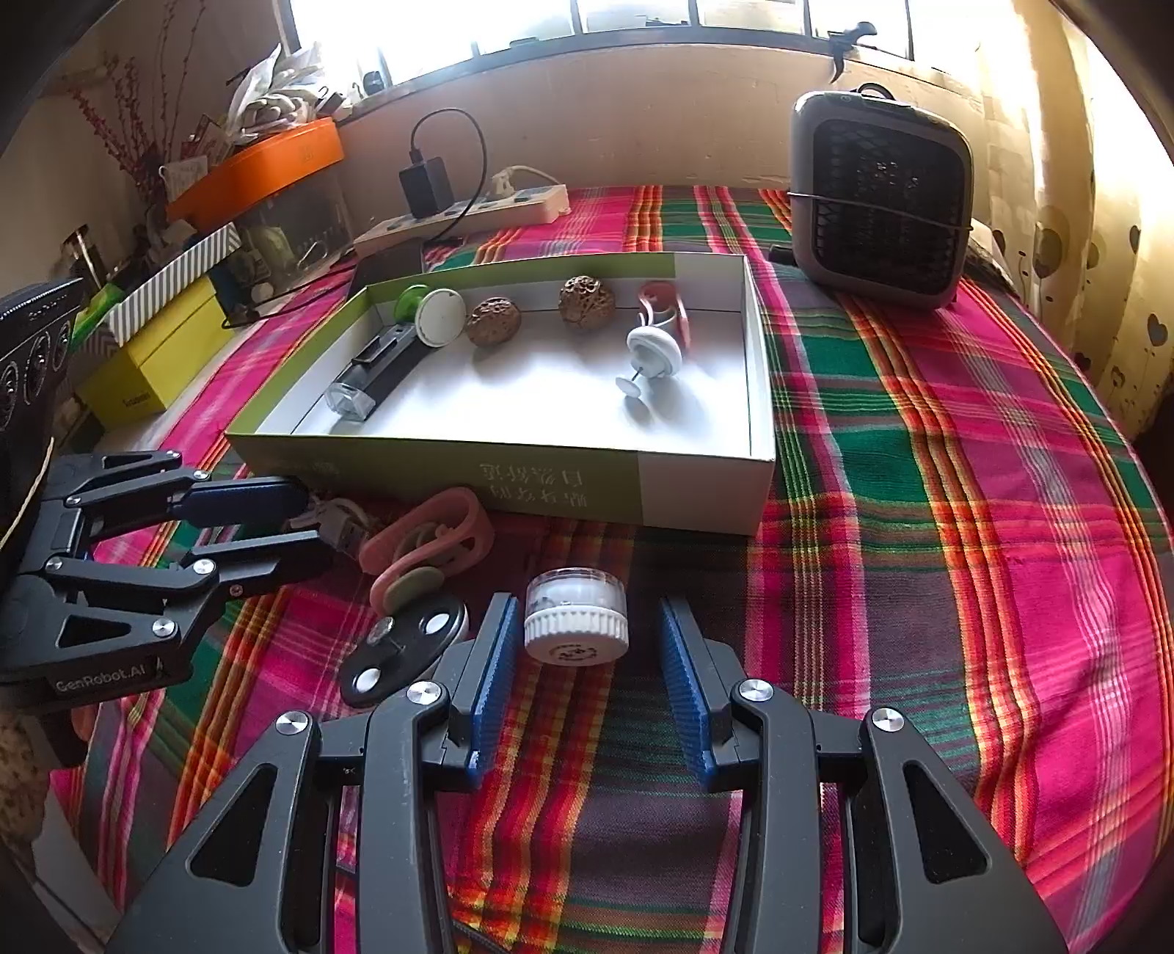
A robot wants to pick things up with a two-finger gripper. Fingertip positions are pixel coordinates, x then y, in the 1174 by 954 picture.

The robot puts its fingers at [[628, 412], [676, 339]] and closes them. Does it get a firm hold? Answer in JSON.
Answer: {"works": true}

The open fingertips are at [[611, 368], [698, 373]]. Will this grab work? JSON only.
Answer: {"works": true}

